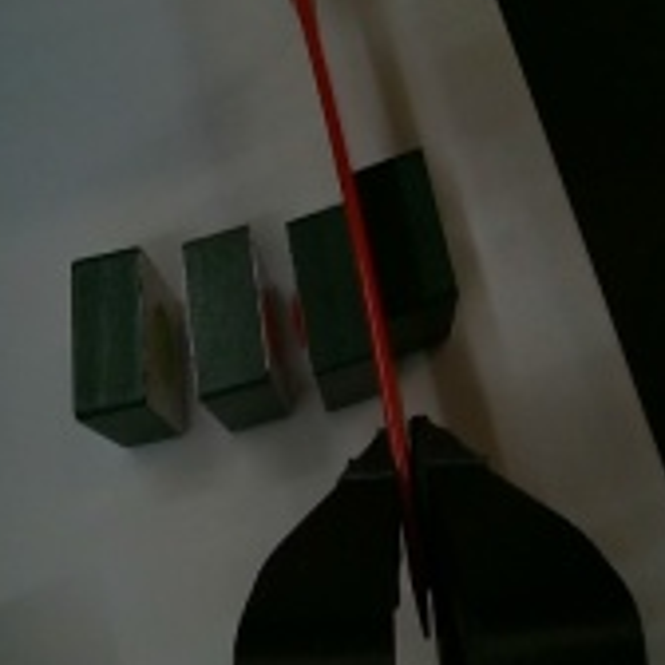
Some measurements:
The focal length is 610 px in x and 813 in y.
3D distance between the spot at pixel <37, 488> and the sushi located at <247, 326>: 0.09 meters.
the spot at pixel <81, 120> distance from lens: 0.22 meters.
the spot at pixel <37, 488> depth (from camera): 0.20 meters.
